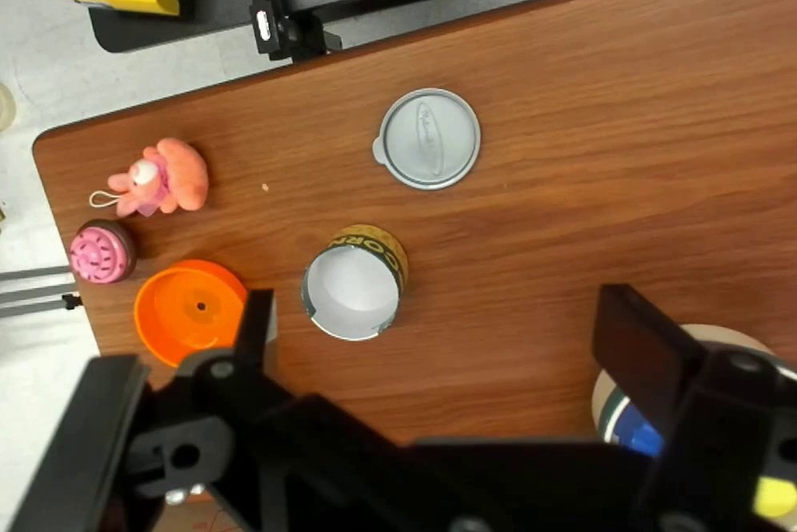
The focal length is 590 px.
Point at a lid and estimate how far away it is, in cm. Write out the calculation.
Location: (426, 142)
Opposite edges: (409, 185), (449, 92)
Size in the image = √((449 - 409)² + (185 - 92)²) = 101 px
True size ≈ 6.5 cm
Depth = focal length × true size / size in the image = 590 × 6.5 / 101 = 38.0 cm
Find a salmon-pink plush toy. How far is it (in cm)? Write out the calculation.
Location: (163, 183)
Opposite edges: (143, 150), (151, 214)
Size in the image = √((151 - 143)² + (214 - 150)²) = 64 px
True size ≈ 4.5 cm
Depth = focal length × true size / size in the image = 590 × 4.5 / 64 = 41.5 cm
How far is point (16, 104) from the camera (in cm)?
128.5
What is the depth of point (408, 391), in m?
0.45
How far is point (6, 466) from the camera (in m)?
1.66
